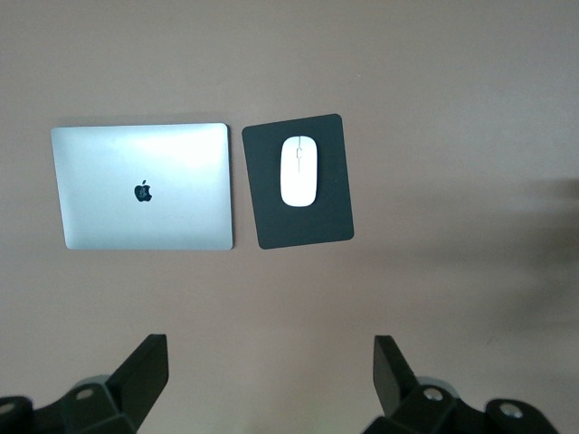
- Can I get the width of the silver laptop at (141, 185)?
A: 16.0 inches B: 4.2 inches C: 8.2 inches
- C
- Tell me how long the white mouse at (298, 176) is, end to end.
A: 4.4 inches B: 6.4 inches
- A
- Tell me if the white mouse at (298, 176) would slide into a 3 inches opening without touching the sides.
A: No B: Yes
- B
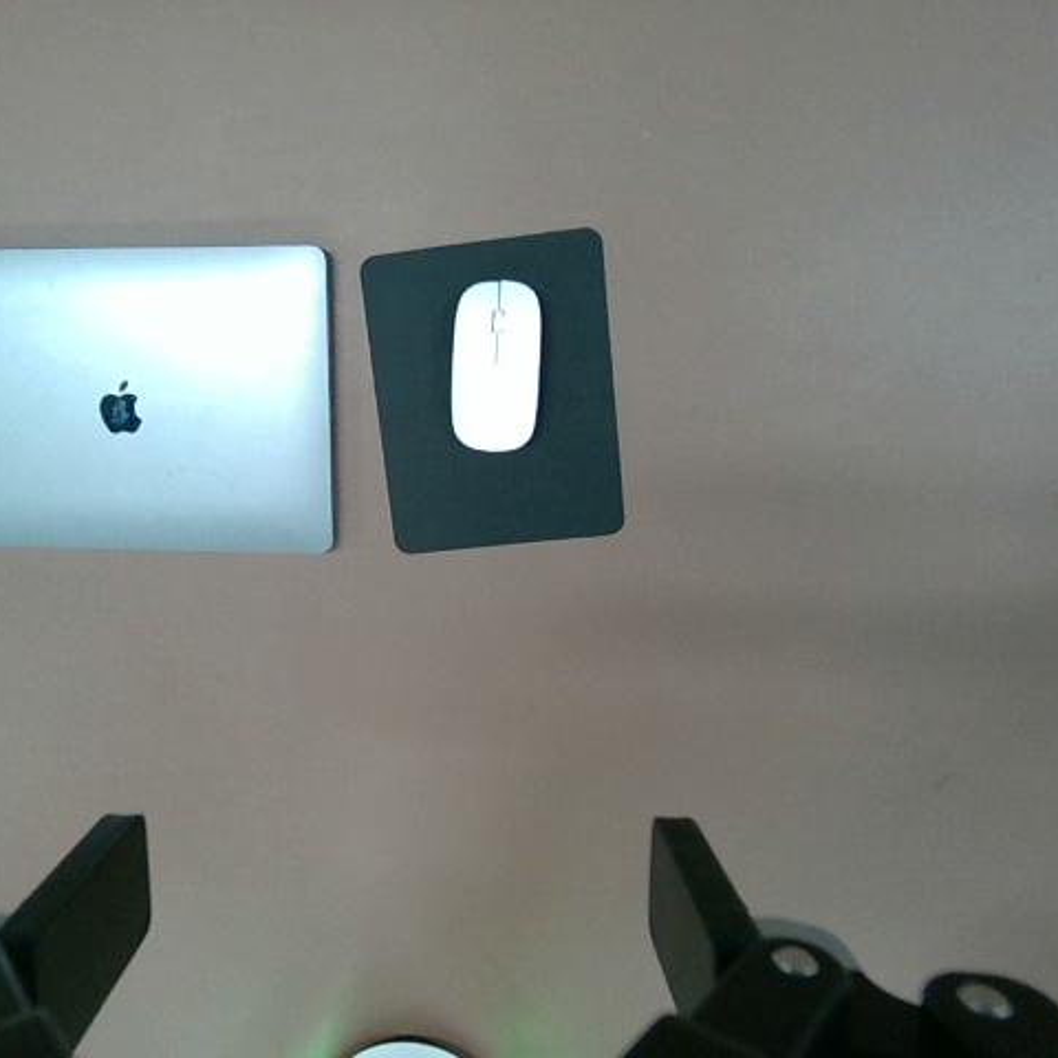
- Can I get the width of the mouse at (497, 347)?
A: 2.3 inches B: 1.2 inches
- A
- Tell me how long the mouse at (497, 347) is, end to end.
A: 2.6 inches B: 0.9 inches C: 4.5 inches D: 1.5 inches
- C
